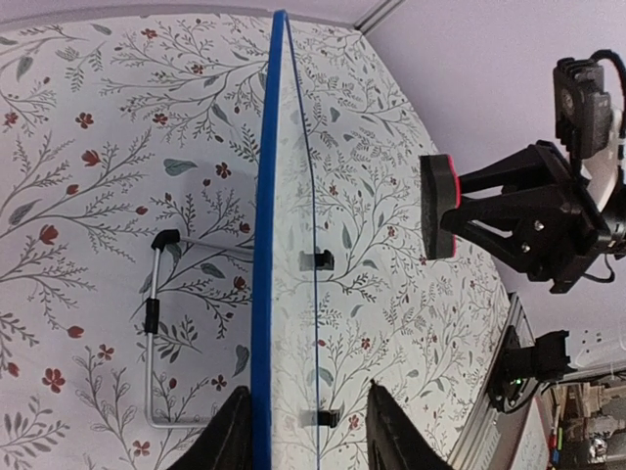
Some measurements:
For this image, determine the depth of the spot at pixel (481, 157). Use cm. Roughly is fine. 64
How far is the spot at pixel (233, 257) away from the spot at pixel (96, 93)? Use cm. Roughly is fine. 20
What distance is the spot at pixel (280, 179) from the camera at? Use cm. Roughly is fine. 12
How much distance separates the camera from the spot at pixel (432, 106)? Use cm. Roughly is fine. 67
